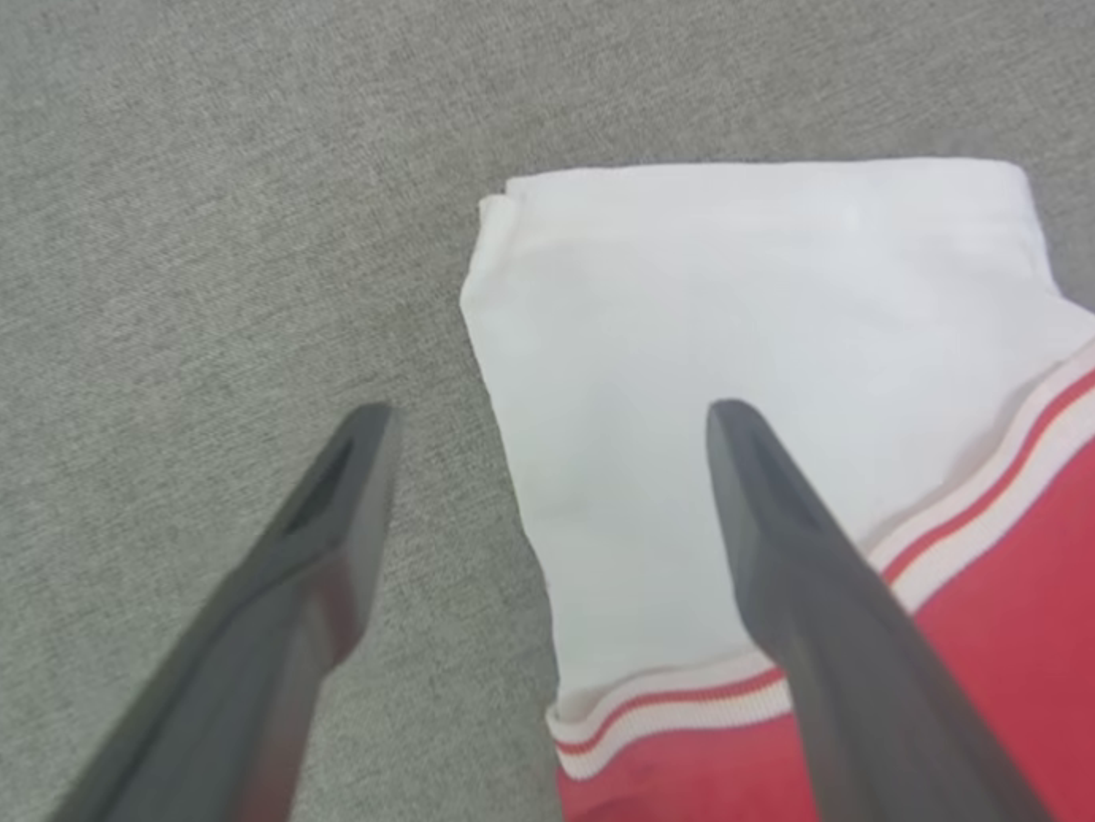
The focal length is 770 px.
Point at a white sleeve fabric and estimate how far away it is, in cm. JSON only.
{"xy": [830, 294], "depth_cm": 18.4}
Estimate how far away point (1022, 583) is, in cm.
18.2
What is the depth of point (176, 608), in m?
0.168
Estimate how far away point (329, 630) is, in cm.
8.2
